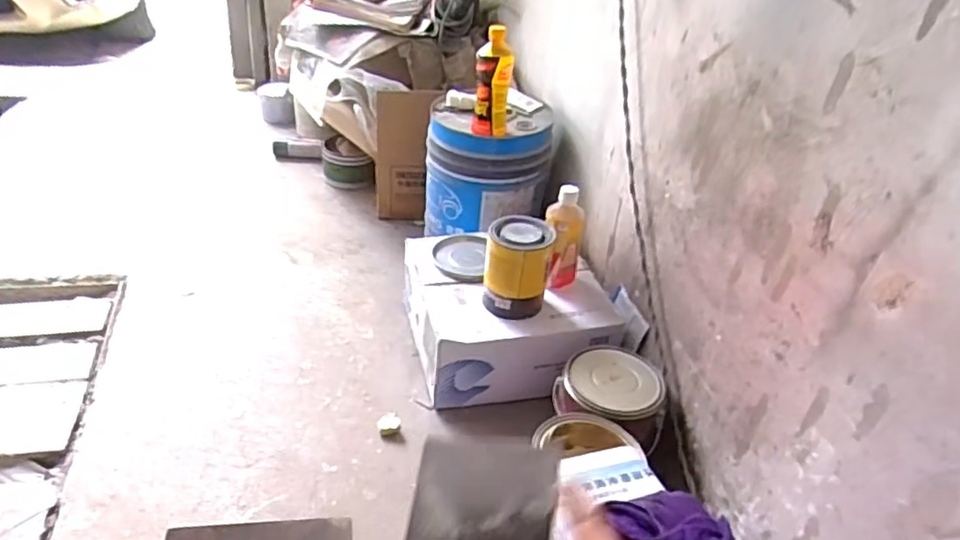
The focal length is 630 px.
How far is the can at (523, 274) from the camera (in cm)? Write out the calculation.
Edge pixels: (524, 215), (511, 320)
True span ≈ 17.8 cm
Apparent span = √((524 − 511)² + (320 − 215)²) = 106 px
Distance from the camera = focal length × true span / apparent span = 630 × 17.8 / 106 = 105.8 cm
